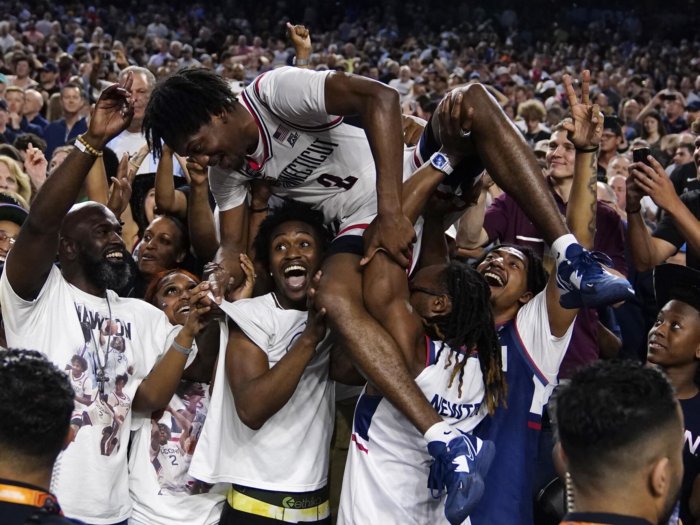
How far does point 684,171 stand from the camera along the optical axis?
5984 mm

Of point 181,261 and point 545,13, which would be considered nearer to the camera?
point 181,261

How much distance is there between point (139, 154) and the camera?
4.94 metres

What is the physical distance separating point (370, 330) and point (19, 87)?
6.94 m

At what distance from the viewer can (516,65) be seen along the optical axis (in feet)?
51.8

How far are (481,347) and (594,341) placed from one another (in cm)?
103

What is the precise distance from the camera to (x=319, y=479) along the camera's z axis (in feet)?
9.96

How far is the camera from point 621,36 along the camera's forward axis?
67.2 ft

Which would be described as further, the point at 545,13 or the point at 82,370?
the point at 545,13

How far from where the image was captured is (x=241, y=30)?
18.4m

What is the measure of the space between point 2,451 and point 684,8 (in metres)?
22.8

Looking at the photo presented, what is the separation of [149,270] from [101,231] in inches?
37.1

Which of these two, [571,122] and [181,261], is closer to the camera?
[571,122]

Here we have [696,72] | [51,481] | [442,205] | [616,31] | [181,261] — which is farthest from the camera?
[616,31]

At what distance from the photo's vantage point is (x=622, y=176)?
20.0ft

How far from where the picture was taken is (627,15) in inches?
851

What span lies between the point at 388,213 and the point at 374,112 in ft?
1.11

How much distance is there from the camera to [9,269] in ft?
9.12

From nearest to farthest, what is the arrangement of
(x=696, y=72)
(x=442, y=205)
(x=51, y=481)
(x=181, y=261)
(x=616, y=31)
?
(x=51, y=481) < (x=442, y=205) < (x=181, y=261) < (x=696, y=72) < (x=616, y=31)

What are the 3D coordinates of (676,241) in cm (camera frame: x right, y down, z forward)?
(160, -10, 414)

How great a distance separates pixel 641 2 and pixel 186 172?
20046mm

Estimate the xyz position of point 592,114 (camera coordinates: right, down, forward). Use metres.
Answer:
(0.83, -0.50, 2.89)

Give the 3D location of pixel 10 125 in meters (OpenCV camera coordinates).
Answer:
(-3.20, -1.30, 7.95)
